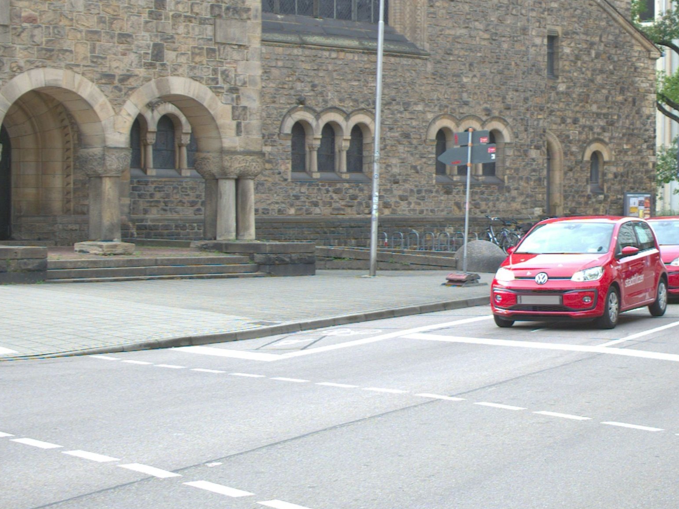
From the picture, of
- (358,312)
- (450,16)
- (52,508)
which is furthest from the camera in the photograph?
(450,16)

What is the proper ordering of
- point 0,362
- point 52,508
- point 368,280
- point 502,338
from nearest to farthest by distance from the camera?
point 52,508 < point 0,362 < point 502,338 < point 368,280

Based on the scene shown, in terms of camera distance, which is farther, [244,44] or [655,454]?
[244,44]

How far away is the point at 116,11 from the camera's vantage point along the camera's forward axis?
29222 mm

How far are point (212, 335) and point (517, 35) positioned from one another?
2928 centimetres

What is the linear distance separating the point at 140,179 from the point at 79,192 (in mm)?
1600

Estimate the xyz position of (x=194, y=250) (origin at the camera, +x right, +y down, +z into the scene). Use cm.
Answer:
(-304, -8, 3155)

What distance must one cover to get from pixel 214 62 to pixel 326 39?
36.5 ft

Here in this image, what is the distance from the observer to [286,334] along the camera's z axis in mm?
19540

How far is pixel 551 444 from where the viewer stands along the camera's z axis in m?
9.97

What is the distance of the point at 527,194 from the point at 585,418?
35456mm

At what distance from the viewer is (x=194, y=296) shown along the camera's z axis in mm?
24446

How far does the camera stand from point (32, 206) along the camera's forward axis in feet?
115

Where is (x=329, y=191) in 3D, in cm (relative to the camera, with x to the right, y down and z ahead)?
(-28, -173, 4158)

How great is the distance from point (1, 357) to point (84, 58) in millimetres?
12939

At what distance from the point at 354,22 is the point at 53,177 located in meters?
11.6

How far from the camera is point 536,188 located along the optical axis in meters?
46.6

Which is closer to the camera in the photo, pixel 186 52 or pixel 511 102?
pixel 186 52

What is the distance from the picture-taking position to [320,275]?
30.2 m

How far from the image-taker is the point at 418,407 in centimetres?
1180

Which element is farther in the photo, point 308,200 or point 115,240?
point 308,200

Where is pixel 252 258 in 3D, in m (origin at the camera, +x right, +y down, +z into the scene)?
(-1.74, 0.08, 30.02)

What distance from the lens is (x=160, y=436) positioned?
10249 millimetres
